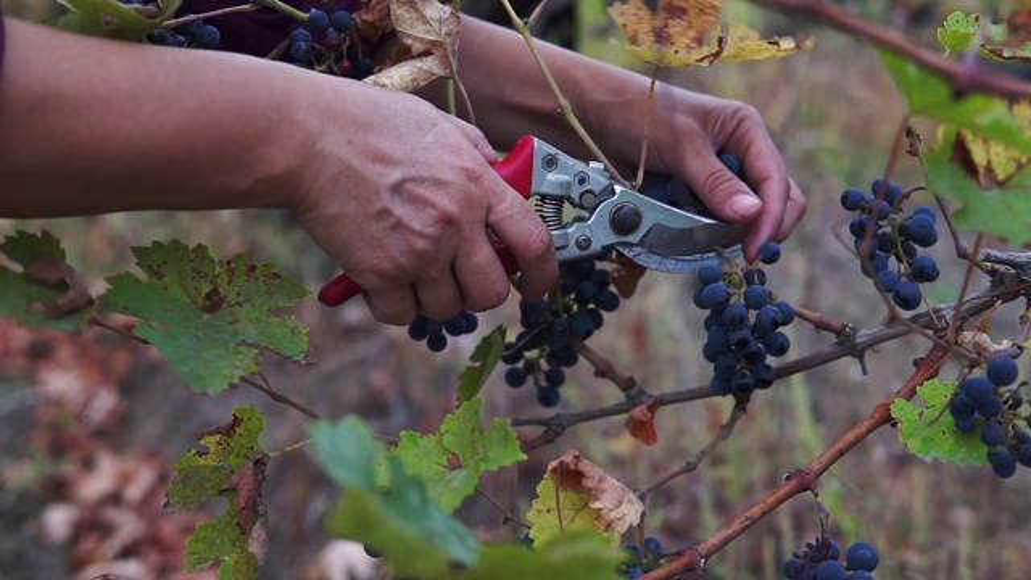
(1) So how long's the pruning shears at (593, 219) in cm? A rough figure will do.
Solution: Best guess, 21 cm.
(2) Estimate how far the red handle at (508, 173) lies from the grape leaf at (208, 311) in the physical scene. In cm, please. A rough figure will do.
Solution: They're about 17 cm apart.
(3) What is the maximum extent of the red handle at (508, 173) in cm? A rough figure will do.
Solution: Approximately 12 cm.
